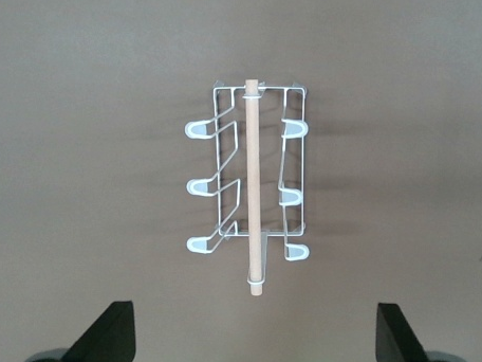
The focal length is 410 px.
<question>Left or right of the gripper: the light wooden dowel?</question>
<answer>Left</answer>
<question>Teleop check — nudging the hand 200 mm forward, would it still be short of the light wooden dowel? Return a boolean.</question>
<answer>True</answer>
<question>camera view, up or down, to get the fingers pointed at the light wooden dowel</question>
<answer>Up</answer>
